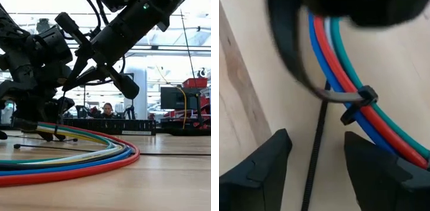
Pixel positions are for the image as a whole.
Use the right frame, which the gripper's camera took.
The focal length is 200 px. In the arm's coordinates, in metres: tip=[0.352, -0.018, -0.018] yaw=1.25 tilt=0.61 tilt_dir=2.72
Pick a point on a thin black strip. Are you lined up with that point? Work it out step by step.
Thin black strip: at (314, 159)
Spot straight below the gripper: (317, 140)
Offset right in the image ≈ -0.002 m
Offset up in the image ≈ -0.010 m
Image right, in the arm's axes = (cos(yaw), sin(yaw)) = (cos(1.25), sin(1.25)) = (0.315, 0.949)
Image up, in the arm's axes = (-sin(yaw), cos(yaw)) = (-0.949, 0.315)
Move = offset right × image right + offset up × image up = -0.002 × (0.315, 0.949) + (-0.010) × (-0.949, 0.315) = (0.009, -0.005) m
Target = tip + move = (0.352, -0.018) + (0.009, -0.005) = (0.361, -0.023) m
Distance to move = √(0.009² + (-0.005)²) = 0.010 m
Lined up (within 0.02 m)? 0.010 < 0.02, so yes
